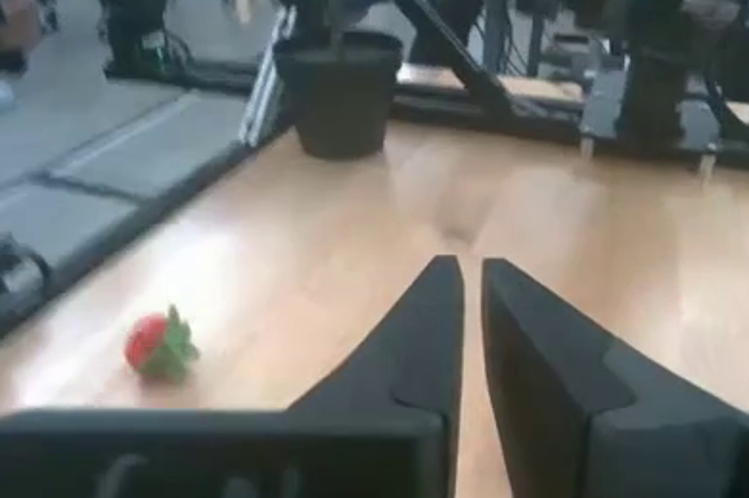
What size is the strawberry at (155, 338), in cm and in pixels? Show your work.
Actual size ≈ 3.7 cm
Opposite edges: (147, 315), (171, 380)
Apparent size = √((171 - 147)² + (380 - 315)²) = 69 px
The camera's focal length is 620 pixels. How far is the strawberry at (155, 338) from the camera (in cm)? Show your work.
Depth = focal length · actual size / apparent size = 620 · 3.7 / 69 = 33.2 cm
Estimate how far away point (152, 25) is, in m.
0.748
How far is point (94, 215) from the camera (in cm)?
201.1
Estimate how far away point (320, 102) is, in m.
0.545
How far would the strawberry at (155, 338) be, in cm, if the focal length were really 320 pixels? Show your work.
Depth = focal length · actual size / apparent size = 320 · 3.7 / 69 = 17.2 cm
